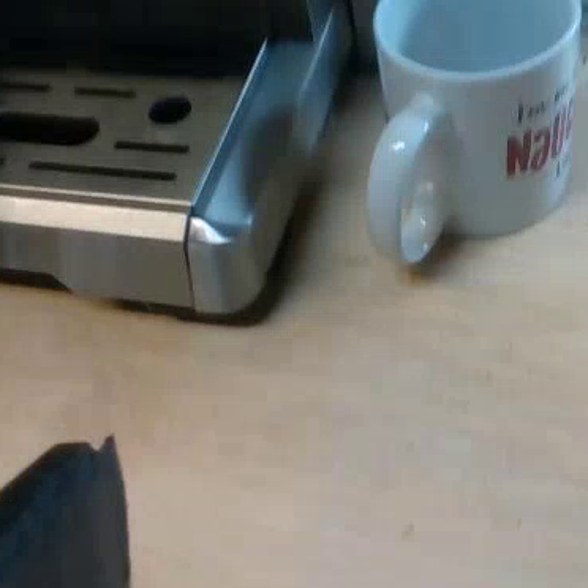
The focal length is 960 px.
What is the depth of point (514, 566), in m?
0.334
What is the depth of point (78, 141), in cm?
42.8
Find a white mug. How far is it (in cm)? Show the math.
Position in the image: (476, 27)
Opposite edges: (386, 104), (572, 111)
Size in the image = √((572 − 386)² + (111 − 104)²) = 186 px
Actual size ≈ 7.6 cm
Distance = focal length × actual size / size in the image = 960 × 7.6 / 186 = 39.2 cm
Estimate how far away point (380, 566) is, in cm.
33.9
